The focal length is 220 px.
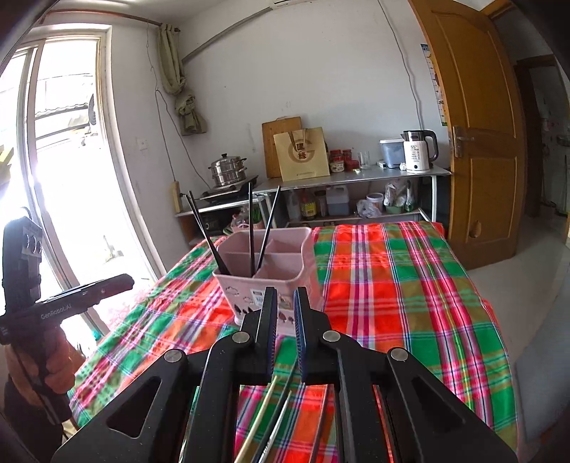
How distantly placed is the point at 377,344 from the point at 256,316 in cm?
24.2

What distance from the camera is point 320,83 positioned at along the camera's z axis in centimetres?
127.3

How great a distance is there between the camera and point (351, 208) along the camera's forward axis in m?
1.530

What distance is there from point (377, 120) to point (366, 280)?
1.375 metres

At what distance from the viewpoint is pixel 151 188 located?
4.205 feet

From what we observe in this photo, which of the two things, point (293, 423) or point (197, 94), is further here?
point (197, 94)

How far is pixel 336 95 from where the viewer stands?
1.285 m

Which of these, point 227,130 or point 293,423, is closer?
point 293,423

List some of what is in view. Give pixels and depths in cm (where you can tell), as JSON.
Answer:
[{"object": "wooden door", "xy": [474, 135]}, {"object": "table", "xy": [410, 292], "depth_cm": 32.8}, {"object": "window", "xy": [61, 160]}]

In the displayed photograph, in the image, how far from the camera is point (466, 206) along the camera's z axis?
976 millimetres

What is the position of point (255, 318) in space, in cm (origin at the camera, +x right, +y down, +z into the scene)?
(-1.3, 3.6, 9.4)

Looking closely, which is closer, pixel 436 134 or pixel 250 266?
pixel 250 266

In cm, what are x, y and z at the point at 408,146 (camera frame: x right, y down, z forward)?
(67.1, -49.8, 96.0)

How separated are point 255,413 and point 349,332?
0.176m

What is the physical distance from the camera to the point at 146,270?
4.593 ft

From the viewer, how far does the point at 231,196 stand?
4.464ft

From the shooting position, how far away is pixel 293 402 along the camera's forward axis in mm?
213

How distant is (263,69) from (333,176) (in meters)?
1.022
